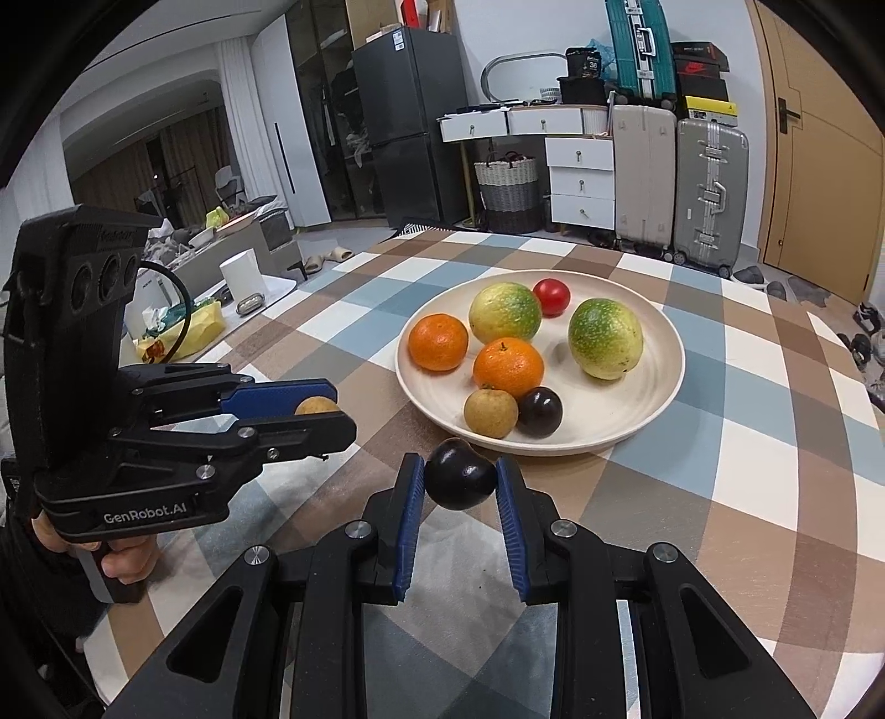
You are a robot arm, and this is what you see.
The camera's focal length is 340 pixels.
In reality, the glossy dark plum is 0.026 m wide.
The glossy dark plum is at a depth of 0.116 m.
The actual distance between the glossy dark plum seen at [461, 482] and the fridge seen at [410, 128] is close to 2.283 m.
